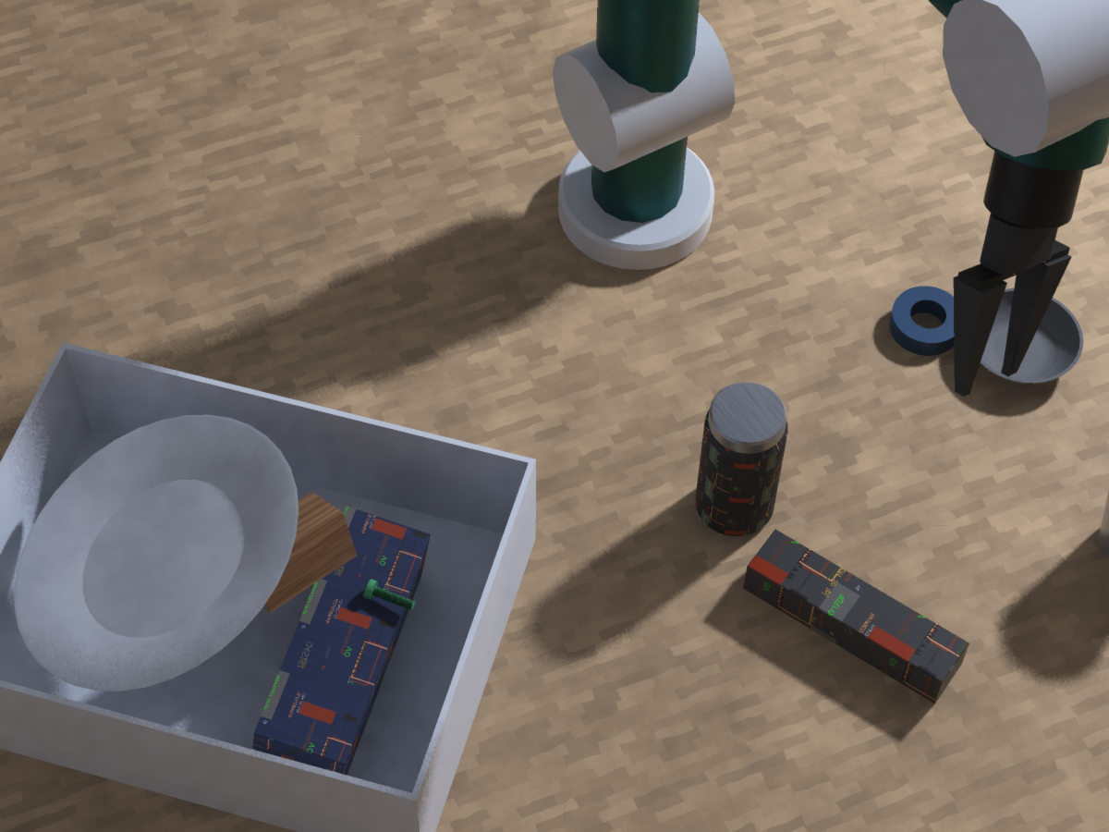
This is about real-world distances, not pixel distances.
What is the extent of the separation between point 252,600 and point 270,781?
0.435ft

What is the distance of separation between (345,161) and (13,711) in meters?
0.651

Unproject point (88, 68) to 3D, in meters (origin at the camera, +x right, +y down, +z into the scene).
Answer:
(-0.452, -0.336, 2.044)

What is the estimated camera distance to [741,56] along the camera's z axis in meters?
2.062

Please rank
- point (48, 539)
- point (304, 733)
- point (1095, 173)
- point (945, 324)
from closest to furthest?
1. point (304, 733)
2. point (48, 539)
3. point (945, 324)
4. point (1095, 173)

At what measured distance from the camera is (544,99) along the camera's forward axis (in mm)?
2027

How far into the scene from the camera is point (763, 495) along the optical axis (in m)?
1.704

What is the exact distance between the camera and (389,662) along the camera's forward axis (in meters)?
1.680

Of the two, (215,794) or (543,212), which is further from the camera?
(543,212)

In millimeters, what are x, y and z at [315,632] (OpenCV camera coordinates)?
(-182, 165, 1603)

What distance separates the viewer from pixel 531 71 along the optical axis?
204.8cm

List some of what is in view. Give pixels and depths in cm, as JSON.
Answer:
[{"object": "jar", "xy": [741, 458], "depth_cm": 165.2}]

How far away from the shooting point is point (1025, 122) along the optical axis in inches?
52.71

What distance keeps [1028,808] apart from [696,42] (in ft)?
2.232

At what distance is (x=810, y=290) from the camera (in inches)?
74.78

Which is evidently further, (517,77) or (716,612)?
(517,77)

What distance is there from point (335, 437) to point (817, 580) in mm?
403

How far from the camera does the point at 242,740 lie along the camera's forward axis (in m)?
1.640
